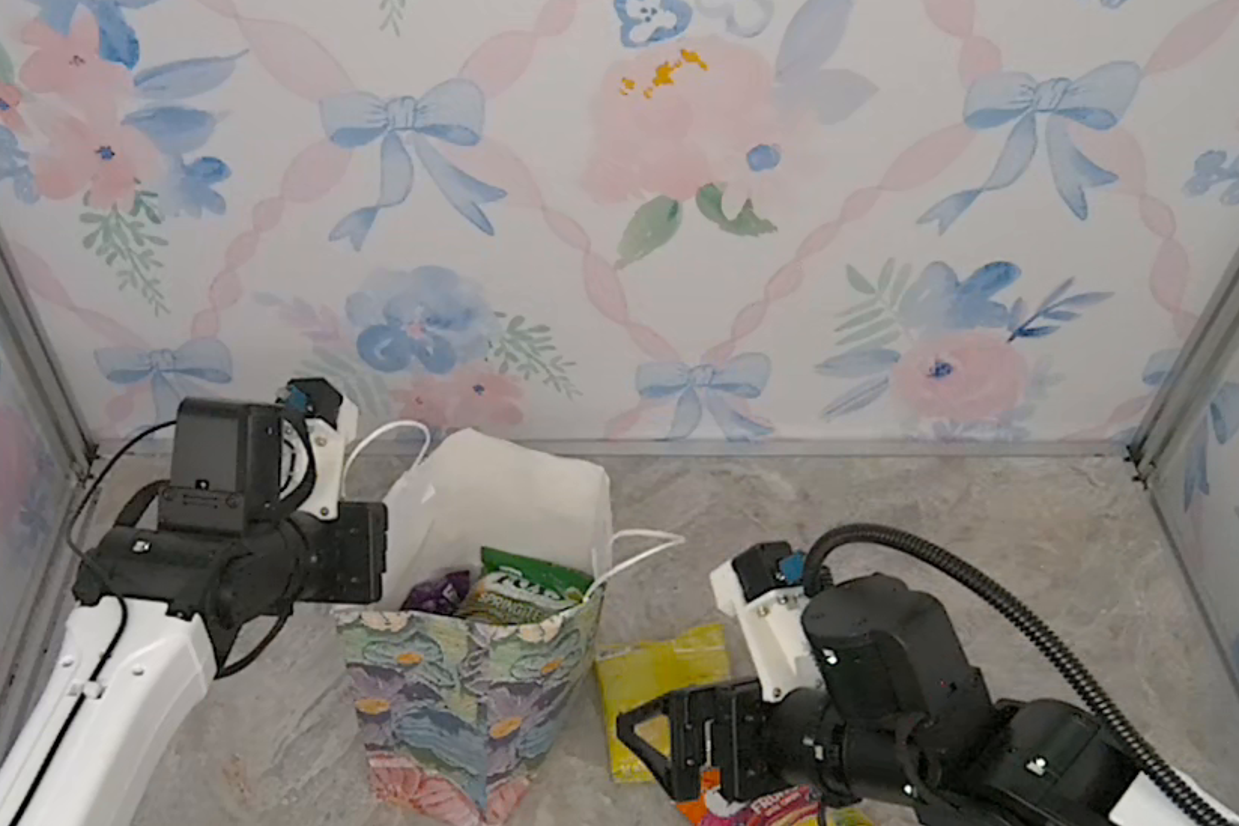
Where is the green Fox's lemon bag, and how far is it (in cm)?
(508, 583), 96.2 cm
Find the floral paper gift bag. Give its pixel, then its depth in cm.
(457, 719), 84.6 cm
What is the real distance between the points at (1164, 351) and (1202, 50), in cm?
32.9
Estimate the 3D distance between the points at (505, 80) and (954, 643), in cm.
65.1
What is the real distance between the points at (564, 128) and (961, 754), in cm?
66.6
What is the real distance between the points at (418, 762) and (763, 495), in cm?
49.2
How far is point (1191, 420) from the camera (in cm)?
119.5
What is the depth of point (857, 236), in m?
1.069
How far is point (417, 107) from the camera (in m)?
0.977
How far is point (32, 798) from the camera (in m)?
0.472
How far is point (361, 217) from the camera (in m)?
1.055
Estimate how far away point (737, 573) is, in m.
0.680
